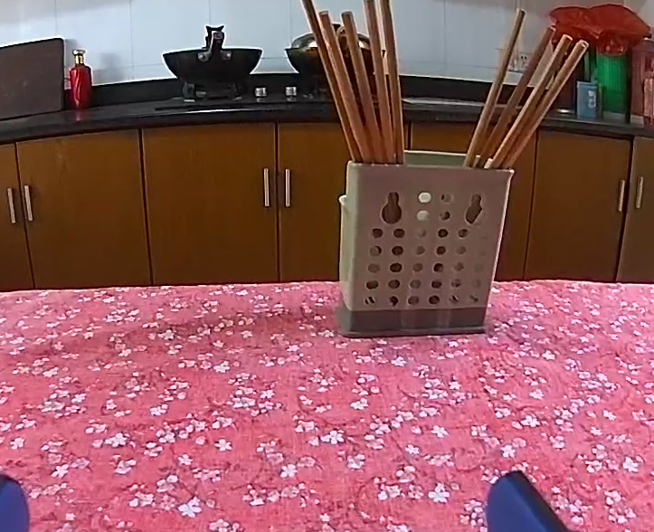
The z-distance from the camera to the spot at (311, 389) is 0.4 m.
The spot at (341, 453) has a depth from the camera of 0.3 m.
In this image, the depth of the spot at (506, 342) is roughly 0.5 m.
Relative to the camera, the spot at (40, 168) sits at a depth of 1.4 m.
